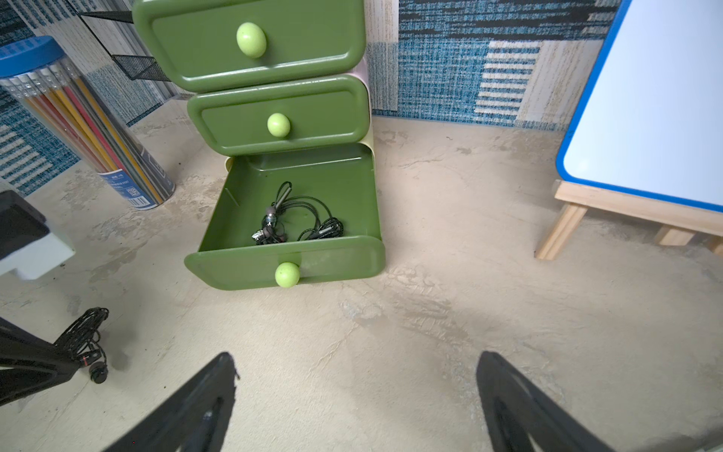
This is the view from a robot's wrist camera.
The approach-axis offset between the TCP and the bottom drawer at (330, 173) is 12.9in.
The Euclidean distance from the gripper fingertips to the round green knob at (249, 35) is 10.0in.
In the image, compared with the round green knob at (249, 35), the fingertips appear lower.
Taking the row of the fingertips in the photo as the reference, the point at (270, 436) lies below it.
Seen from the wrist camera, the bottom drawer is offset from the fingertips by 1.8in left.
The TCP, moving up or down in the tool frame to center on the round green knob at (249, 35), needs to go 5.0in up.
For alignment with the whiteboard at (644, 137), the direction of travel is right.
